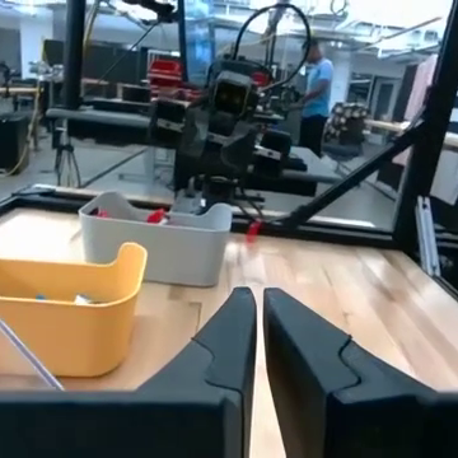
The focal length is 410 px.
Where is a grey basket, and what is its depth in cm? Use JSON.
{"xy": [186, 242], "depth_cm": 51.1}
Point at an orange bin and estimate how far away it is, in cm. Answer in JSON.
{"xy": [75, 336], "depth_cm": 32.3}
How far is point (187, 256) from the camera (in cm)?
51.9
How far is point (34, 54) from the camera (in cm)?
393.6
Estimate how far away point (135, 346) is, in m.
0.398
